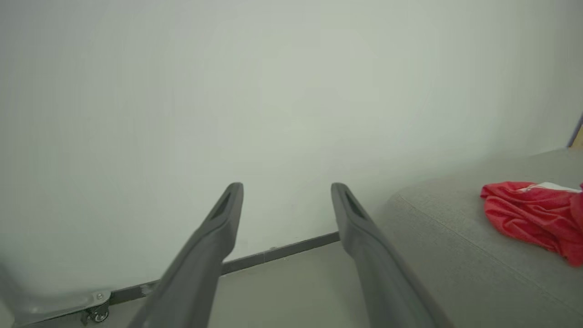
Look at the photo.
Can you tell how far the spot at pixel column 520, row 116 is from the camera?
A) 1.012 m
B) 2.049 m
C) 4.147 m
A
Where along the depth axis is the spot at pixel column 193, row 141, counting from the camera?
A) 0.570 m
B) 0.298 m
A
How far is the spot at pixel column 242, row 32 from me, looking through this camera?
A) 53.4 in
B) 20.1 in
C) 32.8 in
B
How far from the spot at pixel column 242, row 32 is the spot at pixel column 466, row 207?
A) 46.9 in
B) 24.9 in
B
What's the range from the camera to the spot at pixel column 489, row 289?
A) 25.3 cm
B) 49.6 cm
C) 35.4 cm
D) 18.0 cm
C
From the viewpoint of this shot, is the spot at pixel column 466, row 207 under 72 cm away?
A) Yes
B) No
A
